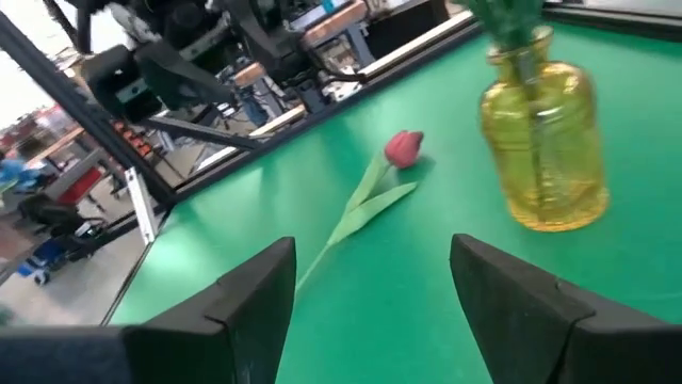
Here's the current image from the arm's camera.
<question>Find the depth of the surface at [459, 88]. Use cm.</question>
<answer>46.7 cm</answer>
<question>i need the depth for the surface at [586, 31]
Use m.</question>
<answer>0.415 m</answer>
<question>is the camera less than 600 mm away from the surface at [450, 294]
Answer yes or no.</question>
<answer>Yes</answer>
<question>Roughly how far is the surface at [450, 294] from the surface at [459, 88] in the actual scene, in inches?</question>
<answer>12.6 in</answer>
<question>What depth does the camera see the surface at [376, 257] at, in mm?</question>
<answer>305 mm</answer>
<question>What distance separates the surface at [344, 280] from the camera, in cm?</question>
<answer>30.3 cm</answer>
